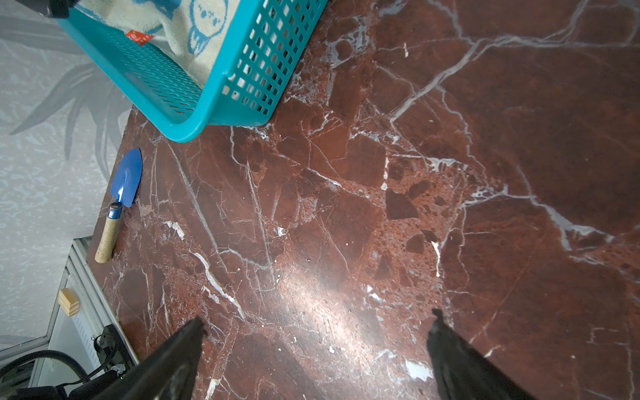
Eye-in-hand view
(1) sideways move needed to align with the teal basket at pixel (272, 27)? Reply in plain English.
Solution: In the left-right direction, the teal basket at pixel (272, 27) is displaced from the claw by 2.8 cm left.
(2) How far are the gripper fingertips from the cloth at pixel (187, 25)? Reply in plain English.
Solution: The gap from the gripper tips to the cloth at pixel (187, 25) is around 31.5 cm.
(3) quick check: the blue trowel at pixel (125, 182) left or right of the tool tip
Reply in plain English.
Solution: The blue trowel at pixel (125, 182) is positioned to the gripper's left.
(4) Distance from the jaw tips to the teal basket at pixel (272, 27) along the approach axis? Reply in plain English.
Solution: Measured along the approach axis, the fingertips are short of the teal basket at pixel (272, 27) by 15.4 cm.
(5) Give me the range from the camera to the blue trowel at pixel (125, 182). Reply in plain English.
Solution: The estimated depth of the blue trowel at pixel (125, 182) from the camera is 39.0 cm.
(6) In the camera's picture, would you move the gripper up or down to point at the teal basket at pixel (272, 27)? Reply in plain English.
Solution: To point right at the teal basket at pixel (272, 27), the image-frame shift for the gripper is up.
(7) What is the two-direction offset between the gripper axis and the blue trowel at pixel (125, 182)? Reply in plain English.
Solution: The in-plane displacement from the gripper axis to the blue trowel at pixel (125, 182) amounts to 31.7 cm left and 6.1 cm down.
